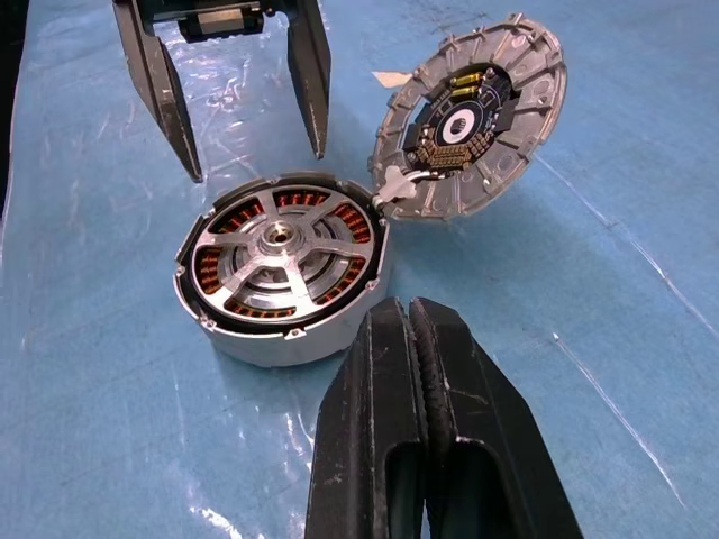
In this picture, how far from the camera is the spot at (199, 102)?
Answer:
34.2 centimeters
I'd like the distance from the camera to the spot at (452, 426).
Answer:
6.2 centimeters
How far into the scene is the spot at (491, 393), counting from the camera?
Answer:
6.8 centimeters
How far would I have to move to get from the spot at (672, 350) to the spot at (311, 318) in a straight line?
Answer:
15.2 centimeters
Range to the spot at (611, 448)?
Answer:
16.5 centimeters
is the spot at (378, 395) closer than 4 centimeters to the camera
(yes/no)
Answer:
No
